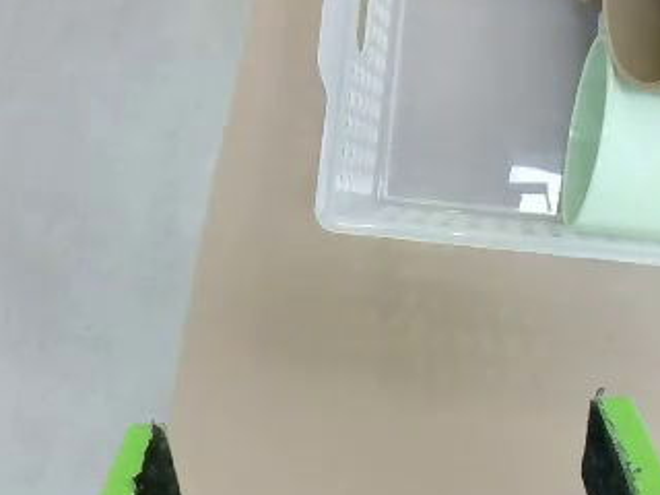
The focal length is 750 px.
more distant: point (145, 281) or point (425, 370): Point (145, 281)
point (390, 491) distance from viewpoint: 389 millimetres
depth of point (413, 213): 362 millimetres
